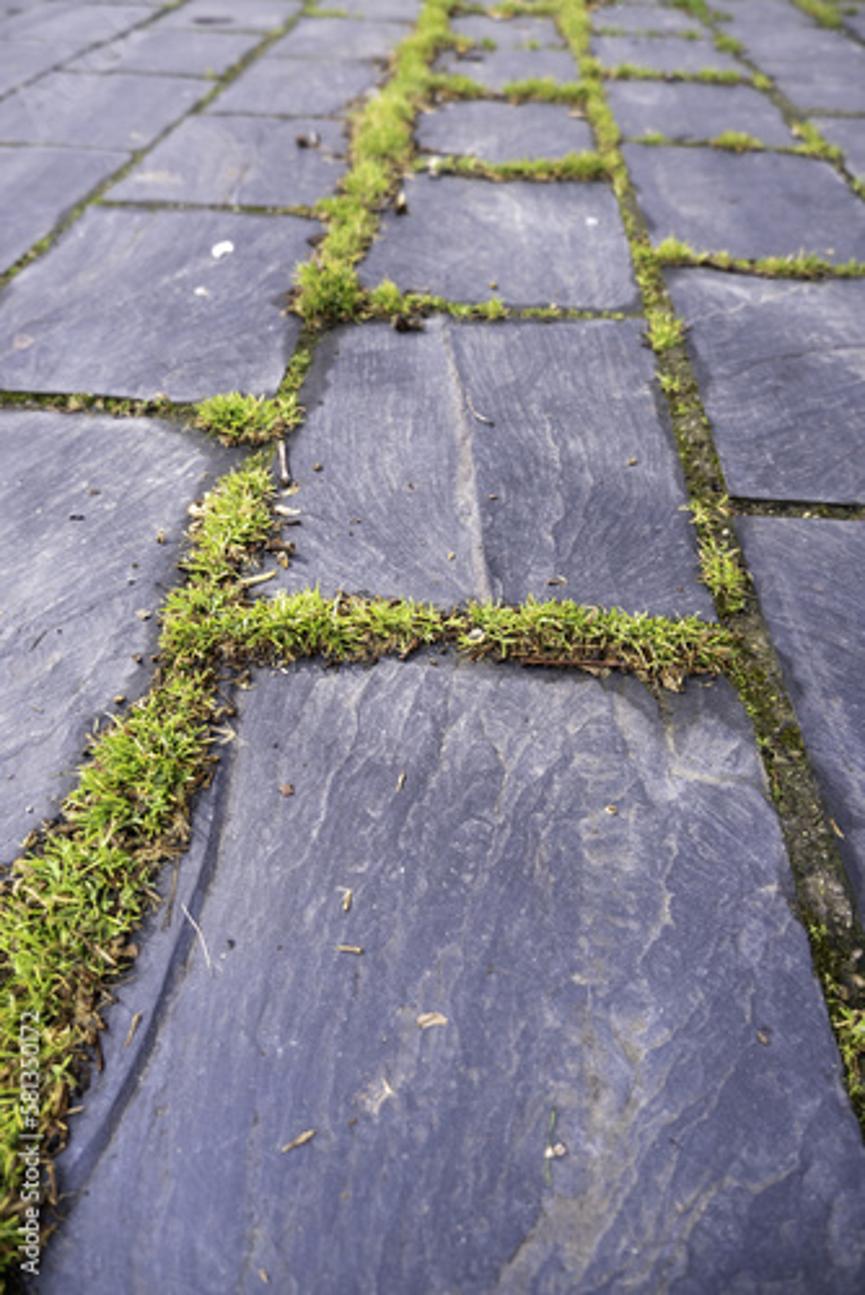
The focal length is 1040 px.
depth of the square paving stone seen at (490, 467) Maybe 801 millimeters.
